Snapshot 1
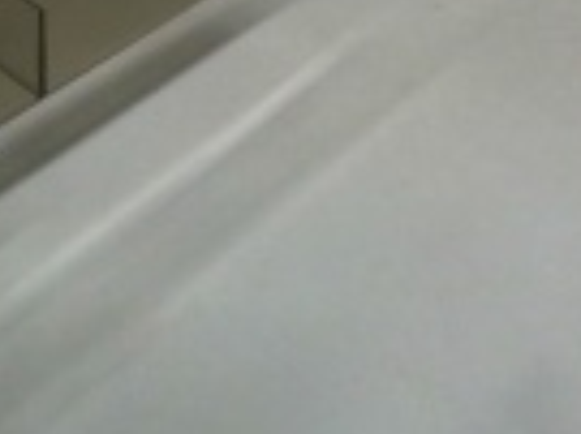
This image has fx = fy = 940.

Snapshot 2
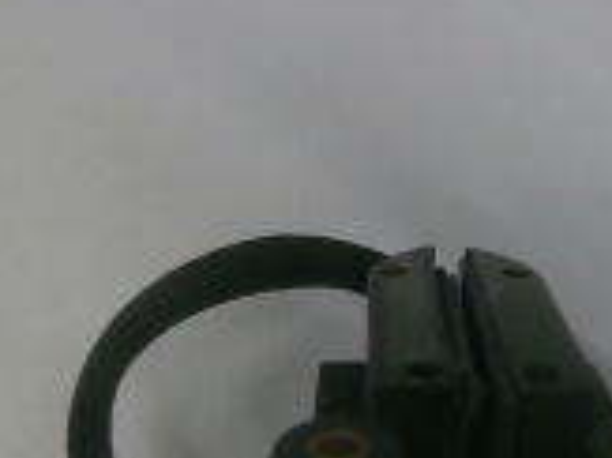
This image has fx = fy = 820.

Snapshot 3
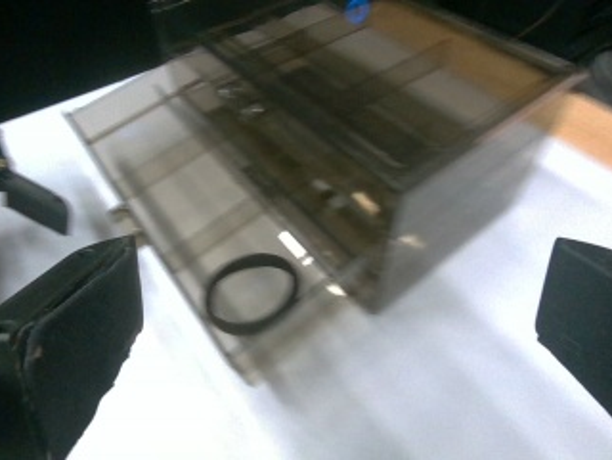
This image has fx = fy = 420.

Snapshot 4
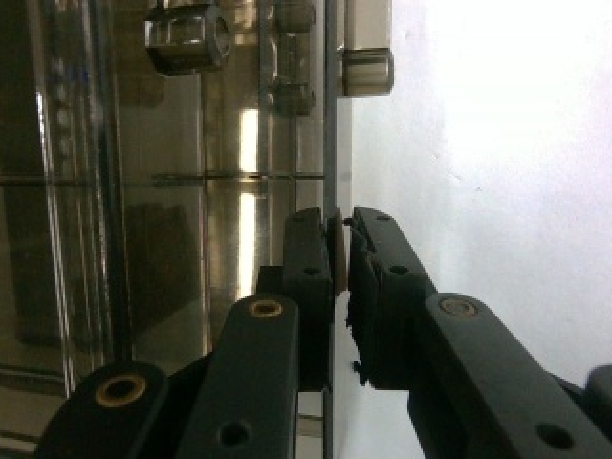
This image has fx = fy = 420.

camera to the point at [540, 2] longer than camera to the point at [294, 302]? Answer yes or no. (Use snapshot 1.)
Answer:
Yes
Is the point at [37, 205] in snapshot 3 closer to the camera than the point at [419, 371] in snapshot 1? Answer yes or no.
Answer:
No
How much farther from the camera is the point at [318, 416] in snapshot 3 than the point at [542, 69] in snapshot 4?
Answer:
7.6cm
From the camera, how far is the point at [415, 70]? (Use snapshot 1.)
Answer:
Around 21.1cm
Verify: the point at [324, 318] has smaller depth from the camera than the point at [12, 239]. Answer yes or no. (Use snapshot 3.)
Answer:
Yes
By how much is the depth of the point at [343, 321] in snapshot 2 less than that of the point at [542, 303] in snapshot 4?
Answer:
2.8cm
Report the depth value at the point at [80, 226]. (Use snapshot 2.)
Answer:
Around 14.0cm
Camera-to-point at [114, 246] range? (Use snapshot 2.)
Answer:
Around 13.7cm
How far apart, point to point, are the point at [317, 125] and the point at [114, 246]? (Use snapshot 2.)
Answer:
Around 4.1cm
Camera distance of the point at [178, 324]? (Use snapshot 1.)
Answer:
Around 15.8cm
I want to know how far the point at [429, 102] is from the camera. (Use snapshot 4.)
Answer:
Around 14.0cm
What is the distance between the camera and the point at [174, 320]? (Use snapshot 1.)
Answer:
Around 15.9cm
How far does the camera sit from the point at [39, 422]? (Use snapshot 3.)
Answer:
Around 5.8cm
